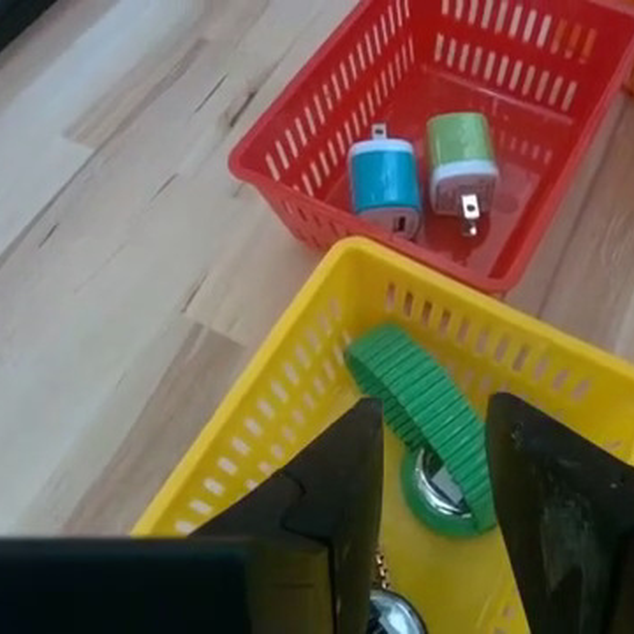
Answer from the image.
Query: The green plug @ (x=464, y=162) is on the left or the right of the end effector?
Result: Right
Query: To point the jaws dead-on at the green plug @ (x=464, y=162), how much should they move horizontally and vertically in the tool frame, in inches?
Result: 0.8 inches to the right / 1.5 inches up
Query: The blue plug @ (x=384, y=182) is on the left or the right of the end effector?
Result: Left
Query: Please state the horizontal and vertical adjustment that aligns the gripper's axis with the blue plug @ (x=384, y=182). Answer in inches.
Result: 0.5 inches to the left / 1.2 inches up
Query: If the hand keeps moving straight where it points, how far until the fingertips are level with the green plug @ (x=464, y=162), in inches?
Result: Roughly 5.8 inches
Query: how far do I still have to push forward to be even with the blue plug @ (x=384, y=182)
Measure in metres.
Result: Roughly 0.142 metres
